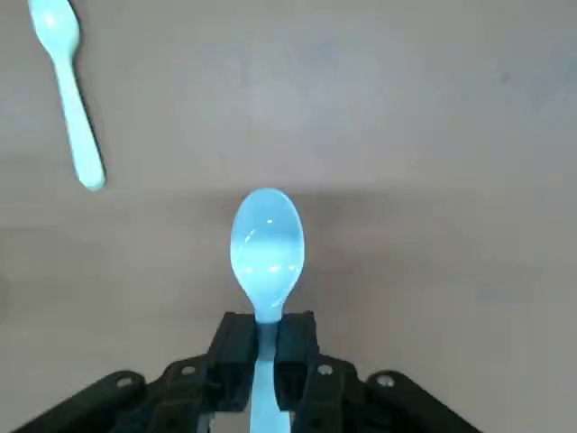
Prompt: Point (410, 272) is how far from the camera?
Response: 31.4 cm

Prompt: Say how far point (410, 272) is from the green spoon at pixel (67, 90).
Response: 32.7 cm

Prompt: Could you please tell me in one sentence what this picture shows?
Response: A black gripper is holding a light blue spoon above a plain greyish surface, with another pale turquoise spoon-like utensil lying at the upper left.

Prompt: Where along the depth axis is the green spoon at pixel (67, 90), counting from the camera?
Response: 27.8 cm

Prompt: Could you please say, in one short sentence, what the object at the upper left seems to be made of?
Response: It seems to be made of plastic.

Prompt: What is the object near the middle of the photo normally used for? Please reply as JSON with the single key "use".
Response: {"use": "eating or stirring food"}

